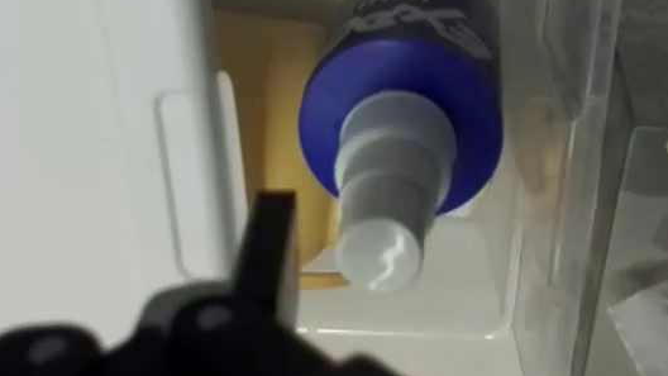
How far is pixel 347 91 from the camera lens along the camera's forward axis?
0.723 feet

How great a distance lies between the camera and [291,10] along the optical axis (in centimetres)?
36.3

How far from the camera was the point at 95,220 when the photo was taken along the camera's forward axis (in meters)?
0.261

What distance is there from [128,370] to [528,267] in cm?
29.5

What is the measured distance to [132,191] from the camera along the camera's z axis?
255 mm

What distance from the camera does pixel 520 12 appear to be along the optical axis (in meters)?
0.355

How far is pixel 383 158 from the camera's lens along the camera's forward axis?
0.198 m

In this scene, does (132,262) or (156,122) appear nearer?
(156,122)

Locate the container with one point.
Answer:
(578, 4)

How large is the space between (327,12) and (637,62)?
0.132 meters

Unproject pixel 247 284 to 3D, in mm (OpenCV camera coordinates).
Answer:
(-12, 13, 127)

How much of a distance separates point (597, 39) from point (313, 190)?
104 mm

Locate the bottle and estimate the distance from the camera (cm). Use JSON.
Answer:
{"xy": [395, 66], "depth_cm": 21.7}

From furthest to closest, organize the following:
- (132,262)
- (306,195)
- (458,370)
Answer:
(458,370) → (306,195) → (132,262)

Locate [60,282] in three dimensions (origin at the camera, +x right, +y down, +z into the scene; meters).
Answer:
(-0.078, 0.027, 0.272)

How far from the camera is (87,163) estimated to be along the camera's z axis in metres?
0.253

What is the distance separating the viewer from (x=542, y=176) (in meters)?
0.370

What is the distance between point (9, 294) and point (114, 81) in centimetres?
7.7

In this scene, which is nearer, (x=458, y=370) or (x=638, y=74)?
(x=638, y=74)
